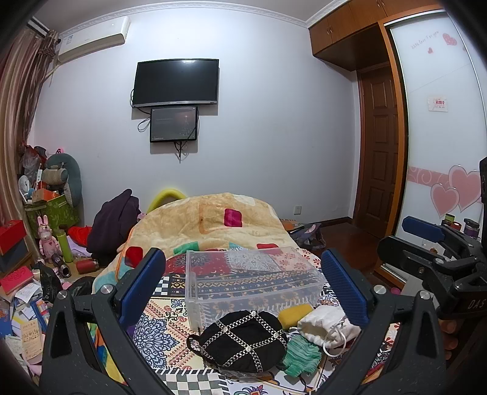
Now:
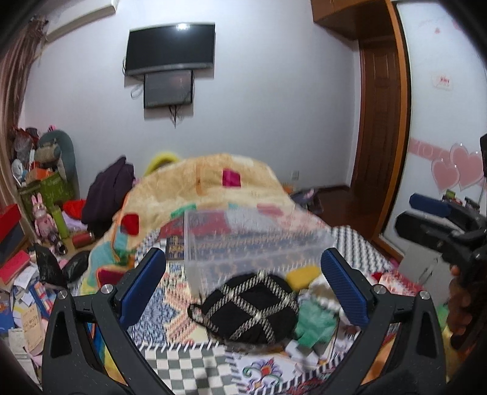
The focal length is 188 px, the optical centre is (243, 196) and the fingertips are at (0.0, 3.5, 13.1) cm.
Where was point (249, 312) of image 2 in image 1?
[241, 343]
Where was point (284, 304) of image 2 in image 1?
[274, 338]
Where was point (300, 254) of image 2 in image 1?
[294, 293]
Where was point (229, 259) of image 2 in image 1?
[227, 297]
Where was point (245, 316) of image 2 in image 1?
[237, 347]
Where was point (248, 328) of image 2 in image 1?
[240, 357]
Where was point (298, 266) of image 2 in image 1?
[292, 303]
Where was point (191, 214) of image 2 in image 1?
[193, 253]
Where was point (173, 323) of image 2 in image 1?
[173, 351]
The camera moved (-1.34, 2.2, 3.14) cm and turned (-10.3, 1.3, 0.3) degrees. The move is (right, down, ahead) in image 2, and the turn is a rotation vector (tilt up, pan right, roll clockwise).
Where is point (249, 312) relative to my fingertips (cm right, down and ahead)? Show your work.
In image 1: (241, 343)
Lens distortion: too large to triangulate
Depth ≈ 18.6 cm
Right of the camera ≈ 0.6 cm
Down from the camera ≈ 13.4 cm
Offset = (right, down, depth) − fingertips = (0.6, 13.4, 18.6) − (0.0, 3.5, 13.1) = (0.6, 9.9, 5.5) cm
Between the fingers? no
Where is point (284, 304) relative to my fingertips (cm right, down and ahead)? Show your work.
In image 1: (274, 338)
Lens distortion: too large to triangulate
Depth ≈ 20.0 cm
Right of the camera ≈ 5.1 cm
Down from the camera ≈ 13.5 cm
Offset = (right, down, depth) − fingertips = (5.1, 13.5, 20.0) − (0.0, 3.5, 13.1) = (5.1, 10.0, 6.9) cm
Between the fingers? no
